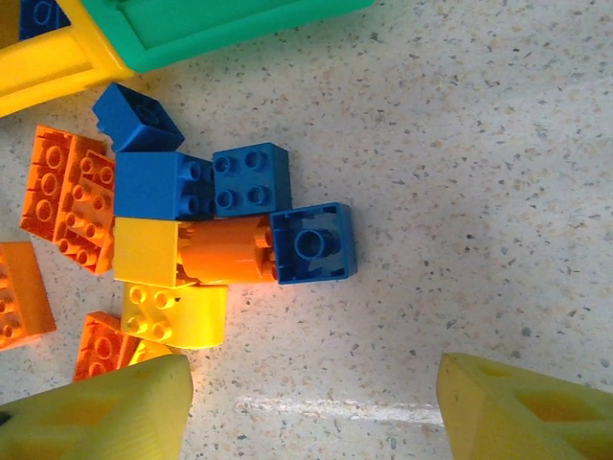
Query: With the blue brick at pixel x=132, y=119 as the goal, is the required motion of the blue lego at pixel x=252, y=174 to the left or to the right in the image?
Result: Left.
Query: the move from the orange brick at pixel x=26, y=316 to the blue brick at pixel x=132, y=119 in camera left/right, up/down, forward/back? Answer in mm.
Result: Right by 91 millimeters, up by 107 millimeters, back by 51 millimeters.
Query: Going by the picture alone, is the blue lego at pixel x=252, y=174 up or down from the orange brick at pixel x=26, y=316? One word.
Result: Up.
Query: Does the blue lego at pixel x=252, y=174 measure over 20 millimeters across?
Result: Yes.
